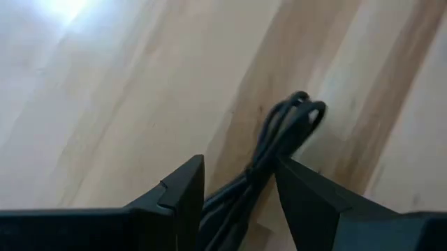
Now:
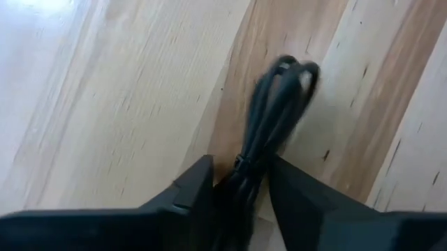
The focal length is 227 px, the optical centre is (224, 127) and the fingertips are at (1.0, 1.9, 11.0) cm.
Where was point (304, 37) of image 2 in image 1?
[303, 74]
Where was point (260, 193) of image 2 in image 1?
[258, 202]
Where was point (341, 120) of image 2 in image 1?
[332, 145]
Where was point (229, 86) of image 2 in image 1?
[239, 110]
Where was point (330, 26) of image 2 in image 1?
[324, 66]
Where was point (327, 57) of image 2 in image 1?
[321, 92]
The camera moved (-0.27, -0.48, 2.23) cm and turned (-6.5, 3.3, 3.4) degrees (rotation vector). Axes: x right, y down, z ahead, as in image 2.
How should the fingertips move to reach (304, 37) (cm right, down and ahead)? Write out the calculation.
Same point in image 1: (303, 74)
Lens distortion: small
With the camera's turn undone = (303, 74) rotated by (6.5, -3.3, -3.4) degrees = (287, 43)
Disparity in x = 287 - 304 = -17 px
Pixels from centre = 287 - 224 = 63 px
Depth = (focal length · move right - pixels from centre · move ahead) / disparity = (227 · (-0.27) - 63 · 2.23) / (-17) = (-61.29 - 140.49) / (-17) = -201.78 / (-17) = 11.9 cm
Right of the camera = (x - centre x) · depth / focal length = (304 - 224) · 11.9 / 227 = 4.2 cm
Down from the camera = (y - centre y) · depth / focal length = (37 - 127) · 11.9 / 227 = -4.7 cm
Offset = (right, down, depth) - fingertips = (4.2, -4.7, 11.9) - (1.0, 1.9, 11.0) = (3.2, -6.6, 0.9) cm
Between the fingers? no
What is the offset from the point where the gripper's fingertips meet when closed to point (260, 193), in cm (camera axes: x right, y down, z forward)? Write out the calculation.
Same point in image 1: (258, 202)
Lens distortion: small
With the camera's turn undone = (258, 202) rotated by (6.5, -3.3, -3.4) degrees = (247, 172)
Disparity in y = 172 - 193 = -21 px
Pixels from centre = 172 - 127 = 45 px
Depth = (focal length · move down - pixels from centre · move ahead) / disparity = (227 · (-0.48) - 45 · 2.23) / (-21) = (-108.96 - 100.35) / (-21) = -209.31 / (-21) = 10.0 cm
Right of the camera = (x - centre x) · depth / focal length = (260 - 224) · 10.0 / 227 = 1.6 cm
Down from the camera = (y - centre y) · depth / focal length = (193 - 127) · 10.0 / 227 = 2.9 cm
Offset = (right, down, depth) - fingertips = (1.6, 2.9, 10.0) - (1.0, 1.9, 11.0) = (0.6, 1.0, -1.0) cm
Between the fingers? yes
